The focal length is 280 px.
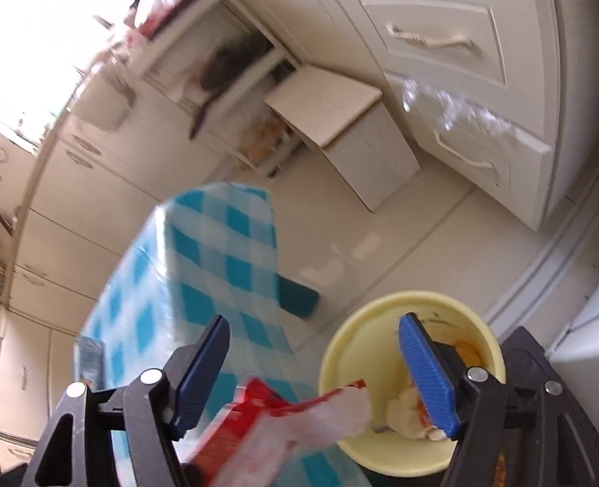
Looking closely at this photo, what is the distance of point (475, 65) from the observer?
0.22 m

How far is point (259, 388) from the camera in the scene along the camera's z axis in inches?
7.45

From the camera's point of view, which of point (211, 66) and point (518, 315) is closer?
point (518, 315)

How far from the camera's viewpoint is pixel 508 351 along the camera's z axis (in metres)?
0.37

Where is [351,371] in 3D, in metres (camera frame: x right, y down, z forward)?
(0.069, 0.173, 0.351)

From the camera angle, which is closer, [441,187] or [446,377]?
[446,377]

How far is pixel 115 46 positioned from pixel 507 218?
1152 millimetres

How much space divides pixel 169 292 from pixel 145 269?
9.7 centimetres

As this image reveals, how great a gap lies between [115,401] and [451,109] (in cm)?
44.1

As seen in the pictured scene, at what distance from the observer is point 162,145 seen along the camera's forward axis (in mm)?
944

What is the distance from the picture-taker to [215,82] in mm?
768

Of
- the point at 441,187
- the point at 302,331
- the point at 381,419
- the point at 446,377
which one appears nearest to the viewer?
the point at 446,377

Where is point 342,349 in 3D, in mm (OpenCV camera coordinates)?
(54, 134, 338)

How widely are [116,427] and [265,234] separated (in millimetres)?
520

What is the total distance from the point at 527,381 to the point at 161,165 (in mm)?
1267

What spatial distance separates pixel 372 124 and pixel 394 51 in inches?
7.52

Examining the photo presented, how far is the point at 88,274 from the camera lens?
3.686ft

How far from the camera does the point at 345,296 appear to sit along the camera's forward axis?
2.088 feet

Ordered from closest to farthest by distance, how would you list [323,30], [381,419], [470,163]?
[381,419]
[470,163]
[323,30]

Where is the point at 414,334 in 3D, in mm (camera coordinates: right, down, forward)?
(43, 34, 97)

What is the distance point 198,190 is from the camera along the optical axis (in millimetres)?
484

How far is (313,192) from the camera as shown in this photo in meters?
0.83

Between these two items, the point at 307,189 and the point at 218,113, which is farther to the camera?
the point at 307,189
